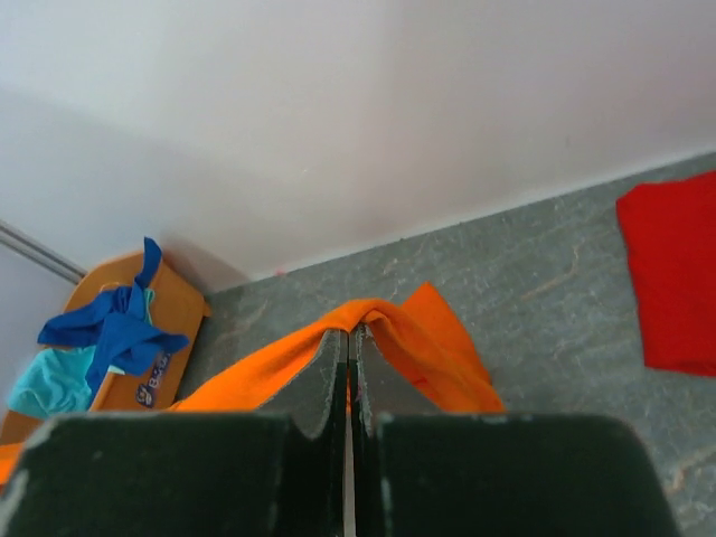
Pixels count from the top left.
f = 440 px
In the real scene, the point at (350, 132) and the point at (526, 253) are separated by 12 inches, point to point.
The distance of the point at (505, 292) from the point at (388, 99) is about 12 inches.
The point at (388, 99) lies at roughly 23 inches from the camera.
